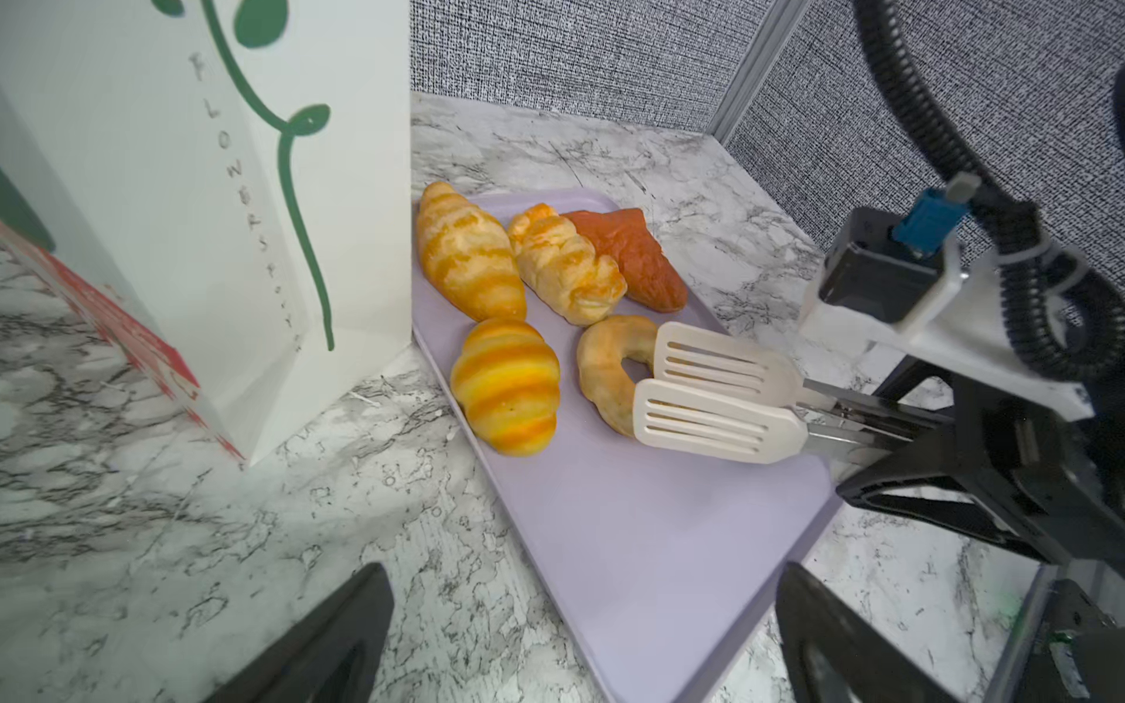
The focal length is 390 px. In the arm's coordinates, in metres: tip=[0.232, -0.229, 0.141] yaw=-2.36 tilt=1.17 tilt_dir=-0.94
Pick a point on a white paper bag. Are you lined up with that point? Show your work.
White paper bag: at (205, 130)
Spot straight below the gripper: (480, 646)
Error right in the image ≈ -0.121 m
Error up in the image ≈ 0.103 m
Image right, in the arm's axes = (cos(yaw), sin(yaw)) = (cos(-2.36), sin(-2.36)) = (-0.710, -0.704)
Image up, in the arm's axes = (-sin(yaw), cos(yaw)) = (0.704, -0.710)
Move = error right · image right + error up · image up = -0.121 · (-0.710, -0.704) + 0.103 · (0.704, -0.710) = (0.158, 0.012) m
New position = tip + move = (0.232, -0.229) + (0.158, 0.012) = (0.390, -0.217) m
Distance to move = √(0.158² + 0.012²) = 0.158 m
Lined up (within 0.02 m)? 0.158 ≥ 0.02, so no
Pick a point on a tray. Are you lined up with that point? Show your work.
Tray: at (662, 538)
Spot straight below the gripper: (480, 646)
Error right in the image ≈ 0.109 m
Error up in the image ≈ 0.057 m
Image right, in the arm's axes = (cos(yaw), sin(yaw)) = (cos(-2.36), sin(-2.36)) = (-0.710, -0.704)
Image up, in the arm's axes = (-sin(yaw), cos(yaw)) = (0.704, -0.710)
Move = error right · image right + error up · image up = 0.109 · (-0.710, -0.704) + 0.057 · (0.704, -0.710) = (-0.037, -0.117) m
New position = tip + move = (0.232, -0.229) + (-0.037, -0.117) = (0.195, -0.346) m
Distance to move = √((-0.037)² + (-0.117)²) = 0.123 m
Lined up (within 0.02 m)? 0.123 ≥ 0.02, so no
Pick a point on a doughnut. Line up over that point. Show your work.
Doughnut: at (623, 338)
Spot straight below the gripper: (480, 646)
Error right in the image ≈ 0.078 m
Error up in the image ≈ 0.187 m
Image right, in the arm's axes = (cos(yaw), sin(yaw)) = (cos(-2.36), sin(-2.36)) = (-0.710, -0.704)
Image up, in the arm's axes = (-sin(yaw), cos(yaw)) = (0.704, -0.710)
Move = error right · image right + error up · image up = 0.078 · (-0.710, -0.704) + 0.187 · (0.704, -0.710) = (0.076, -0.188) m
New position = tip + move = (0.232, -0.229) + (0.076, -0.188) = (0.308, -0.417) m
Distance to move = √(0.076² + (-0.188)²) = 0.203 m
Lined up before the move (within 0.02 m)? 0.203 ≥ 0.02, so no
